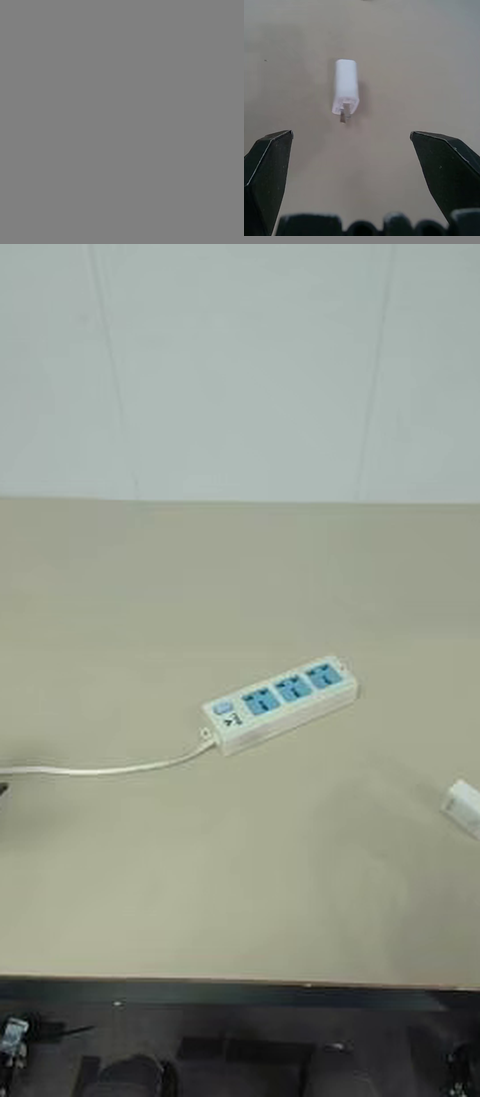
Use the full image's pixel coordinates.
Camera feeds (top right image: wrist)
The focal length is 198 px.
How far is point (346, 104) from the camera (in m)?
0.198
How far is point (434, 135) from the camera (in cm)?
8.5
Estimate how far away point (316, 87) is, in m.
0.217
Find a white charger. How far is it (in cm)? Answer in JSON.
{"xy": [346, 90], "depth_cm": 19.4}
